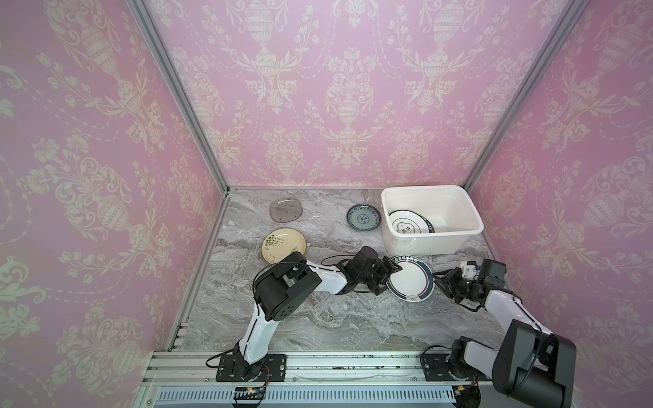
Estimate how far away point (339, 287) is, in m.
0.69
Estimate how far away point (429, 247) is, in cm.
99.2
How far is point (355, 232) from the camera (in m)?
1.07
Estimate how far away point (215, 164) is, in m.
1.14
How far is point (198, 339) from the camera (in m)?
0.81
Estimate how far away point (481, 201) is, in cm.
116.6
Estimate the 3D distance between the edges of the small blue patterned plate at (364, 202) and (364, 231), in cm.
14.3
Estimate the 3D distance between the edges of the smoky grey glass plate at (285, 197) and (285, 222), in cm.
13.0
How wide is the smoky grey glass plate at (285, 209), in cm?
15.1
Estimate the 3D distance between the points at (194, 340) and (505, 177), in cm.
127.7
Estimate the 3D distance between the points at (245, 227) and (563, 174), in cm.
113.7
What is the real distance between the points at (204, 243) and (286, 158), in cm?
51.4
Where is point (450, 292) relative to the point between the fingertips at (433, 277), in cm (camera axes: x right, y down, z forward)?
1.7, 2.3, -9.1
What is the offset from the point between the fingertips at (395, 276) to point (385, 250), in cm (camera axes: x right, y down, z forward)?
-1.4, -7.7, 11.1
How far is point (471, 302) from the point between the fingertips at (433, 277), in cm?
15.7
